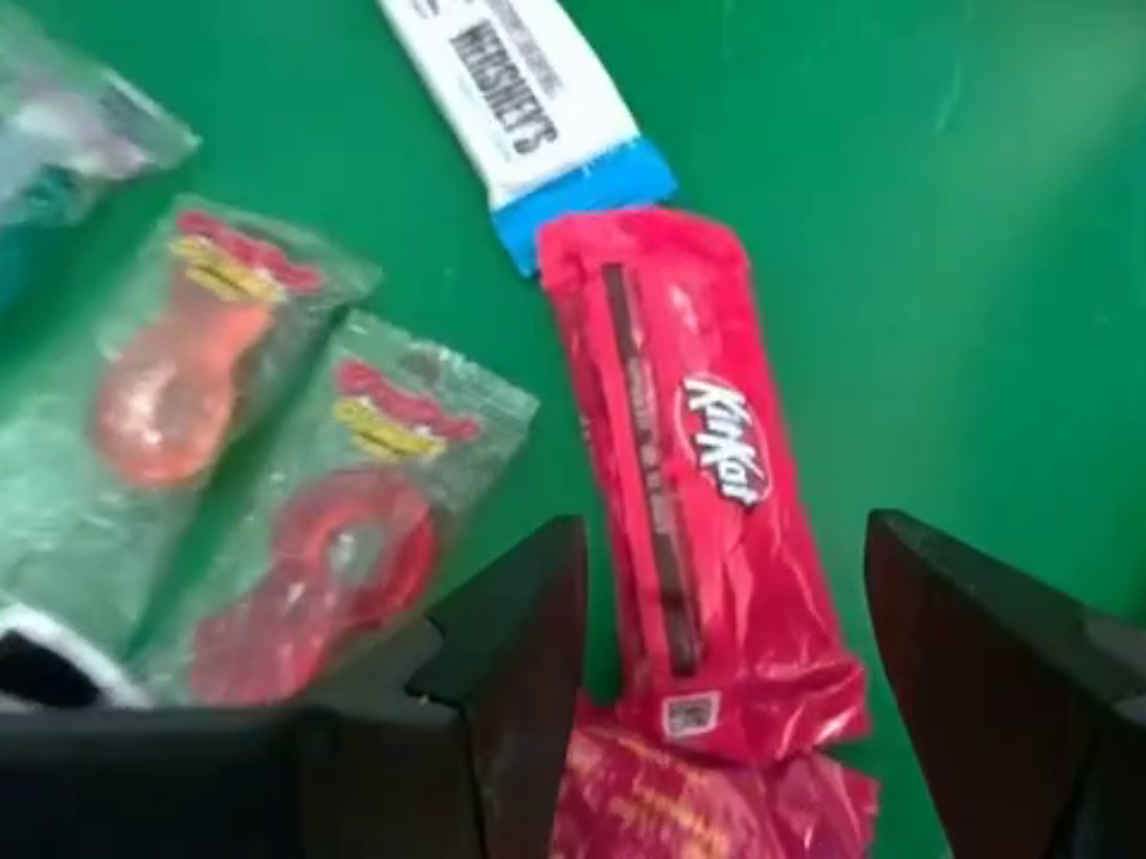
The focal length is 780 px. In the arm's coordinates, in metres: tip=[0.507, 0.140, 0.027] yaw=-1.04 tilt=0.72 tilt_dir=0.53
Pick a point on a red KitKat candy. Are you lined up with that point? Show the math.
Red KitKat candy: pixel (686, 478)
Going straight down, the gripper lands at: (719, 561)
Gap right in the image ≈ -0.005 m
Gap up in the image ≈ 0.012 m
Image right, in the arm's axes = (cos(yaw), sin(yaw)) = (cos(-1.04), sin(-1.04)) = (0.506, -0.862)
Image up, in the arm's axes = (-sin(yaw), cos(yaw)) = (0.862, 0.506)
Move = gap right × image right + gap up × image up = -0.005 × (0.506, -0.862) + 0.012 × (0.862, 0.506) = (0.008, 0.010) m
New position = tip + move = (0.507, 0.140) + (0.008, 0.010) = (0.515, 0.150) m
Length of the move = √(0.008² + 0.010²) = 0.013 m
Lined up (within 0.02 m)? 0.013 < 0.02, so yes
